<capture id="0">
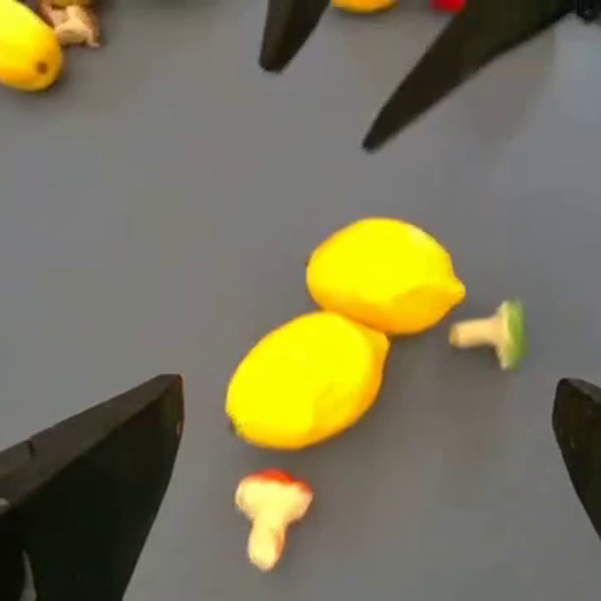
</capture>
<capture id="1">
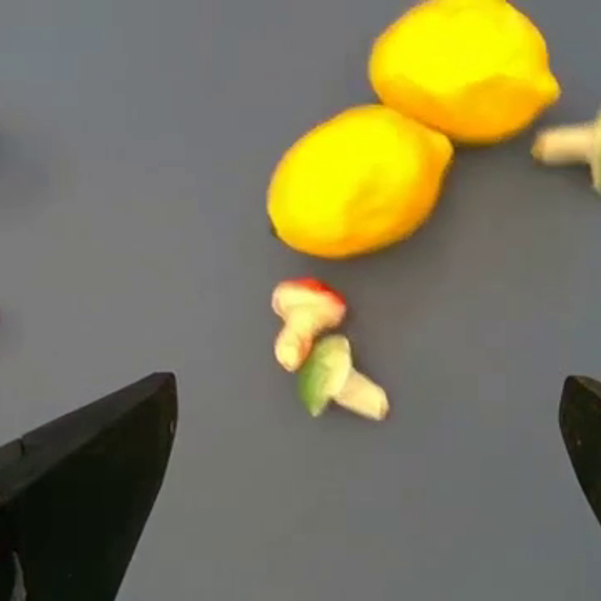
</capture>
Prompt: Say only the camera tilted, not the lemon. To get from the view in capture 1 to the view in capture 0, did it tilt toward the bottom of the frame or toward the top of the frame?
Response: toward the top of the frame

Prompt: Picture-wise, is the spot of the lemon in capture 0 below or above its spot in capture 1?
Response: below

